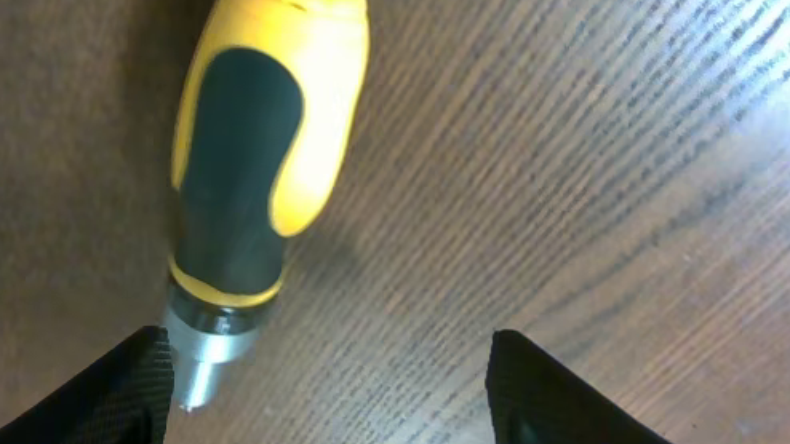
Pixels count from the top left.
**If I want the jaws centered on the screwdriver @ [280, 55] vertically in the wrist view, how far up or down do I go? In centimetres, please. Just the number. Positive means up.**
5.2

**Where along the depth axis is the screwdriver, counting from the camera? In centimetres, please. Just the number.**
8.8

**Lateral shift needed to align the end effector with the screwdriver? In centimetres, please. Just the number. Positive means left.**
0.8

